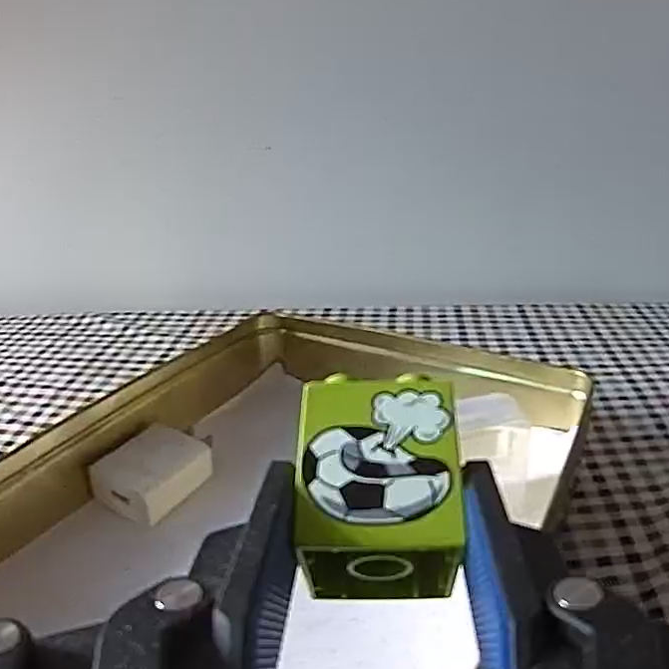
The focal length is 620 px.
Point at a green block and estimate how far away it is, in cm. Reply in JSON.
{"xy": [381, 527], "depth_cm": 10.8}
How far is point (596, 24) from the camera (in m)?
0.44
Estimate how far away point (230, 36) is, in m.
0.45
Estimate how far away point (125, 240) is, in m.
0.51
